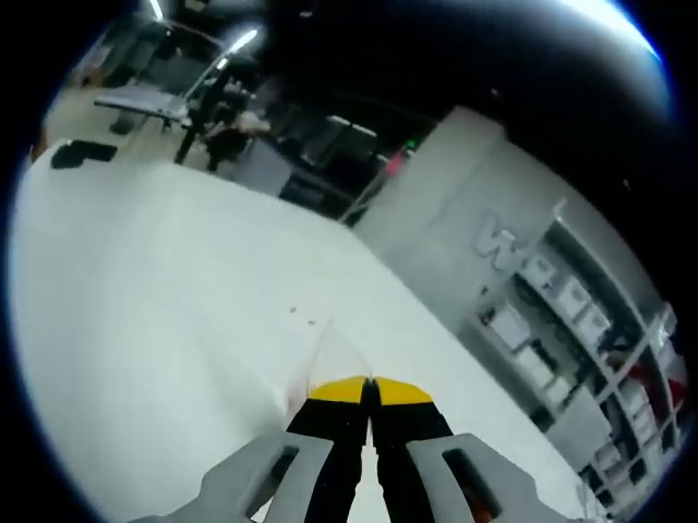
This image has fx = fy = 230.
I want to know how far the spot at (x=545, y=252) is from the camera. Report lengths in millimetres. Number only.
1817
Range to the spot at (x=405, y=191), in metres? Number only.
2.495
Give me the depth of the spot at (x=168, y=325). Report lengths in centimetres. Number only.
16.7
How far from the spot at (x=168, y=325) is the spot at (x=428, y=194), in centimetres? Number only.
254.6
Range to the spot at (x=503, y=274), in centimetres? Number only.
210.2
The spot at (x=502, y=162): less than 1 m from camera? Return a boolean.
false
